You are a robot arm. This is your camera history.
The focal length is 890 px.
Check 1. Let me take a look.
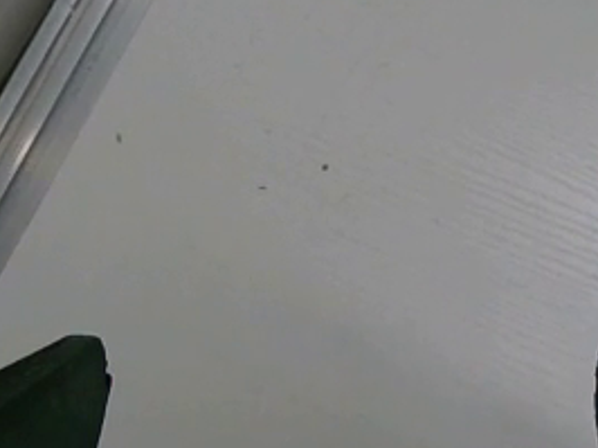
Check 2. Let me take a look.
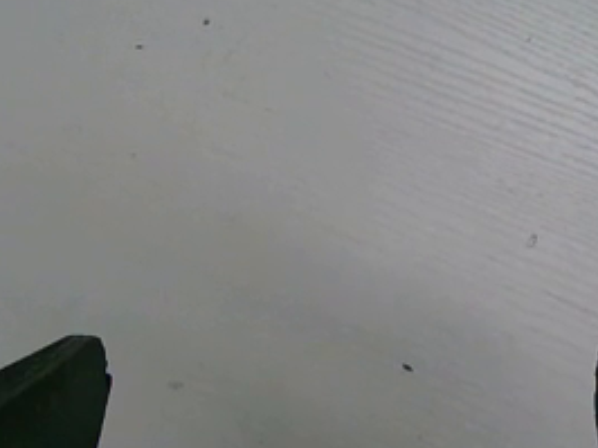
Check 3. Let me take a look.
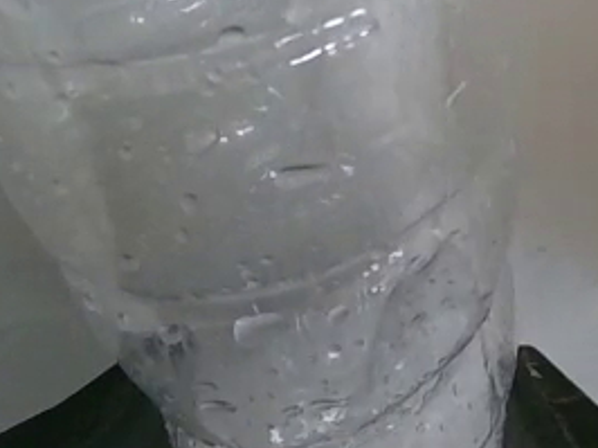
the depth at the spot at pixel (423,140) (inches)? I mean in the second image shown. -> approximately 13.0 inches
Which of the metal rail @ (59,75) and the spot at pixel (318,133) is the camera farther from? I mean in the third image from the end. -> the metal rail @ (59,75)
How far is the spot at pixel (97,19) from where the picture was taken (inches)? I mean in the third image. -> approximately 4.0 inches
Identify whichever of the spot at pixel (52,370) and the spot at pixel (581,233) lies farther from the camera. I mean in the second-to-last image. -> the spot at pixel (581,233)
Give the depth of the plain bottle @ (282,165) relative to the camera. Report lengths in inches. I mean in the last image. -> approximately 4.3 inches
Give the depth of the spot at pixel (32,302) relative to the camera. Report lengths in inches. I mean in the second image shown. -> approximately 13.6 inches
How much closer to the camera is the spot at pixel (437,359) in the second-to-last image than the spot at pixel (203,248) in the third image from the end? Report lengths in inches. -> 1.9 inches
